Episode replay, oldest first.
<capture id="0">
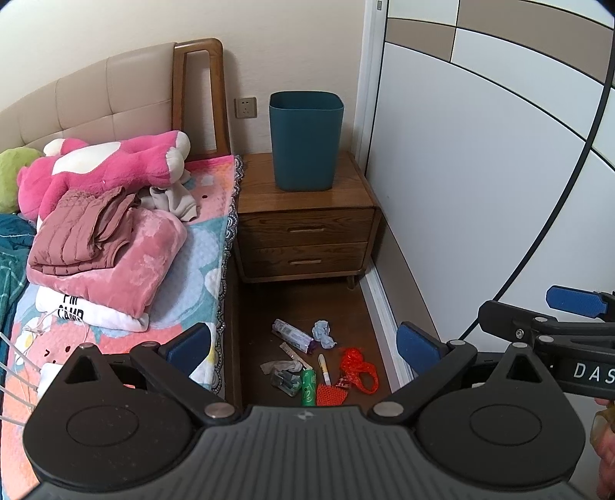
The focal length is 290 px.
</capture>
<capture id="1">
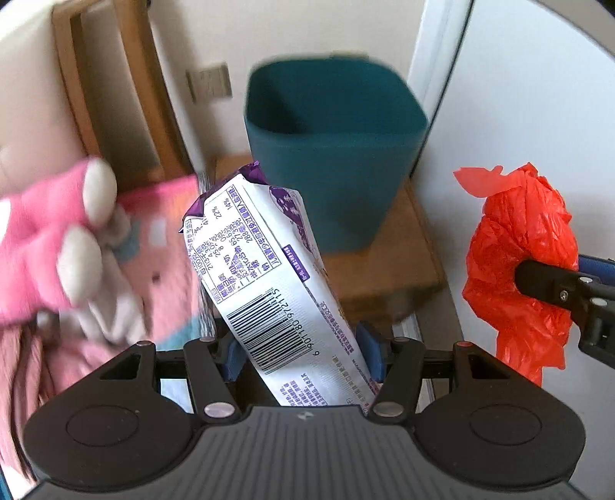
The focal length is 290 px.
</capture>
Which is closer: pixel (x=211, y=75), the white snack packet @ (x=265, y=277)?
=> The white snack packet @ (x=265, y=277)
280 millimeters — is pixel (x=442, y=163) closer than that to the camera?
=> No
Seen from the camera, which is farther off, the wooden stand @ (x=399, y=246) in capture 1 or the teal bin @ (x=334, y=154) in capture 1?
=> The wooden stand
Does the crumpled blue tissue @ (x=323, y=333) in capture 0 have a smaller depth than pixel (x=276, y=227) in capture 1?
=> No
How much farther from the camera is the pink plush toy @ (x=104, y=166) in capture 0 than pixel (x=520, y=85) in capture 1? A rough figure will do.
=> 326 millimeters
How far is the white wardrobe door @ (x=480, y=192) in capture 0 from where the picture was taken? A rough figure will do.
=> Roughly 476 millimeters
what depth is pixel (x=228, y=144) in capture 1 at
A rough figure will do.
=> Roughly 645 millimeters
